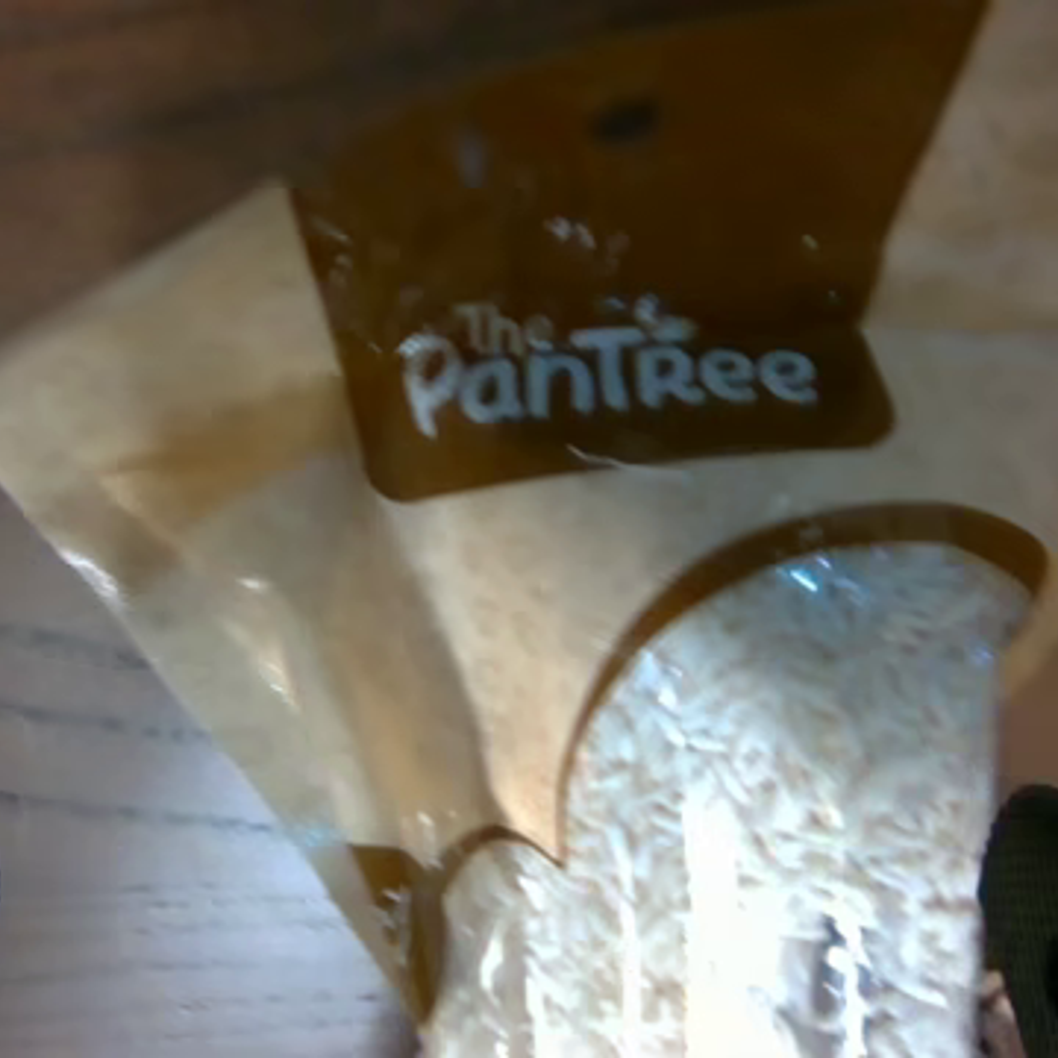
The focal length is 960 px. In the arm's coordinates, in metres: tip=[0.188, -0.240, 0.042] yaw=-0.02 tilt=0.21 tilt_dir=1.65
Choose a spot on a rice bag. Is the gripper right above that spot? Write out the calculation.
Rice bag: pixel (730, 592)
Where the gripper would land: (490, 737)
Error right in the picture: about 0.029 m
Error up in the picture: about 0.024 m
Picture right, in the arm's axes = (cos(yaw), sin(yaw)) = (cos(-0.02), sin(-0.02)) = (1.000, -0.020)
Picture up, in the arm's axes = (-sin(yaw), cos(yaw)) = (0.020, 1.000)
Move = error right * picture right + error up * picture up = 0.029 * (1.000, -0.020) + 0.024 * (0.020, 1.000) = (0.029, 0.023) m
Target = tip + move = (0.188, -0.240) + (0.029, 0.023) = (0.217, -0.217) m
Length of the move = sqrt(0.029^2 + 0.023^2) = 0.037 m
Lined up (within 0.02 m)? 0.037 >= 0.02, so no
